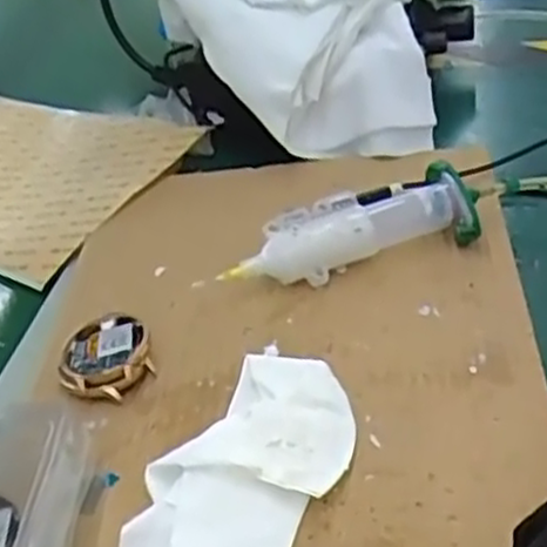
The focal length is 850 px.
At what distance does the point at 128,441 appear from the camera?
1.300 ft

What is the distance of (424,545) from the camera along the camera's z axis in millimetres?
329

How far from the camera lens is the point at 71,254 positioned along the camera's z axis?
0.536 m

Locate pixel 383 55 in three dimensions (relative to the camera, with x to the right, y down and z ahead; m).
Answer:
(0.072, -0.142, 0.554)

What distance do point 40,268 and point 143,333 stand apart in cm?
13.7

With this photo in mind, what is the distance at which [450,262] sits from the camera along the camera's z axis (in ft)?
1.536

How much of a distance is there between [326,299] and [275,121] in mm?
150

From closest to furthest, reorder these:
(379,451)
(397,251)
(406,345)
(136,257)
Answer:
(379,451) → (406,345) → (397,251) → (136,257)

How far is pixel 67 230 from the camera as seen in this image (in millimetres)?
556

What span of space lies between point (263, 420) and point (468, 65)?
40.8 cm

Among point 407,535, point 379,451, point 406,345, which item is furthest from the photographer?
point 406,345

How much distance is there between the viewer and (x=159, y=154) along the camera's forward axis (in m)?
0.596

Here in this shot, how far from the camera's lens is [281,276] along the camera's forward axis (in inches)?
18.15

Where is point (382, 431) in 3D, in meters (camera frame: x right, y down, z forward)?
(0.049, 0.071, 0.377)

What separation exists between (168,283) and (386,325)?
0.133m

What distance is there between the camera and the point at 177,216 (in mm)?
545

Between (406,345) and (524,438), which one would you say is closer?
(524,438)

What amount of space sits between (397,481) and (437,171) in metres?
0.196

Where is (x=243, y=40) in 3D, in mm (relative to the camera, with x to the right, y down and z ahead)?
(-19, -152, 561)

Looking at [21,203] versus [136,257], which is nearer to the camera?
[136,257]

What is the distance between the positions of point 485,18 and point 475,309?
1.089 ft

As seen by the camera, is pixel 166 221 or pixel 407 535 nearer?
pixel 407 535

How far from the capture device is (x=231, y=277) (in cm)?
46.2
